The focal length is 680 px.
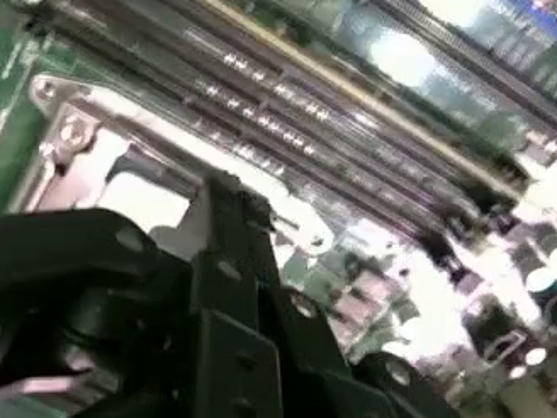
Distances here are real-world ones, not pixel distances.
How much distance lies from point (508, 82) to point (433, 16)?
2.6 cm

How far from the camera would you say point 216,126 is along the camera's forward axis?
0.20 m

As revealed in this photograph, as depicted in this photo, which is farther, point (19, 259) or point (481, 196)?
point (481, 196)

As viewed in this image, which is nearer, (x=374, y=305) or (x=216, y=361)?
(x=216, y=361)

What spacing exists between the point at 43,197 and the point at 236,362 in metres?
0.13

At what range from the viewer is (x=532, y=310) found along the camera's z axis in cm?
23.9

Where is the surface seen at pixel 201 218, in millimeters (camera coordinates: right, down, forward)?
(-16, 2, 142)

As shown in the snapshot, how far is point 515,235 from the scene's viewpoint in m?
0.20

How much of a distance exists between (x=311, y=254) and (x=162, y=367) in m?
0.13

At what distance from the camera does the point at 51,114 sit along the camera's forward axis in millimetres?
188

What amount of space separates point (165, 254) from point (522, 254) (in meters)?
0.14

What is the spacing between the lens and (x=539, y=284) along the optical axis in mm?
225

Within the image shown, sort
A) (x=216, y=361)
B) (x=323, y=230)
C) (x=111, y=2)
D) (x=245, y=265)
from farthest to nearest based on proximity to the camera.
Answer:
1. (x=323, y=230)
2. (x=111, y=2)
3. (x=245, y=265)
4. (x=216, y=361)

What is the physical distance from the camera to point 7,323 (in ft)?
0.29

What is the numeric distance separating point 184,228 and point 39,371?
0.187ft

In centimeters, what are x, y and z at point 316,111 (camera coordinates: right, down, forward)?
(1.0, -2.7, 19.6)

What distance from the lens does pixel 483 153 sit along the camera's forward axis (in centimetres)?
20.8

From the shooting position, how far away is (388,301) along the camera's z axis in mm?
233

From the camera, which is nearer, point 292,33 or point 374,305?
point 292,33

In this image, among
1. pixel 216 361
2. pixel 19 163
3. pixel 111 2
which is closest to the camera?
pixel 216 361

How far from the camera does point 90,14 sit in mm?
175

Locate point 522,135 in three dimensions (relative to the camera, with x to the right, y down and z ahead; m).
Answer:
(0.068, -0.020, 0.207)

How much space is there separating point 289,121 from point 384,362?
0.09 metres
